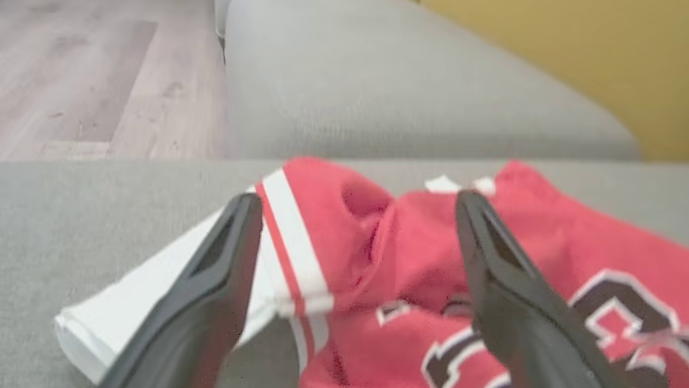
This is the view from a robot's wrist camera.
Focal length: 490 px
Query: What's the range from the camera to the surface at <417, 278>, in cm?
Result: 18.8
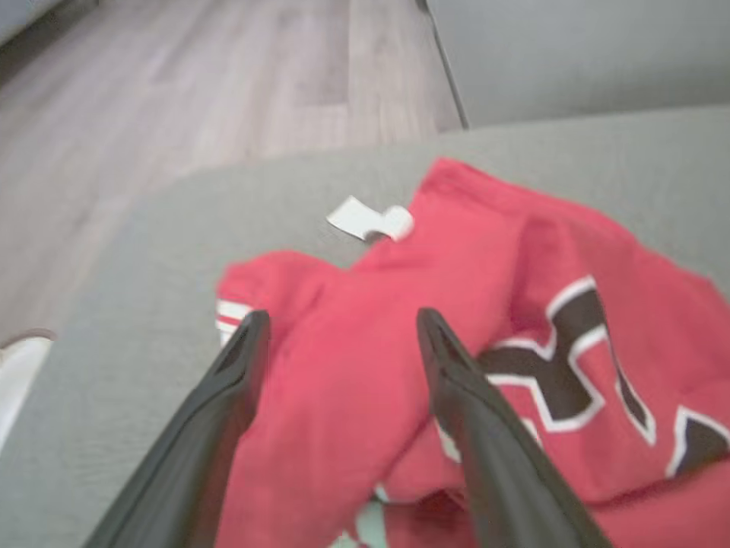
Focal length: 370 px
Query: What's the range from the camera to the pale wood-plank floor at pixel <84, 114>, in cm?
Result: 120.3
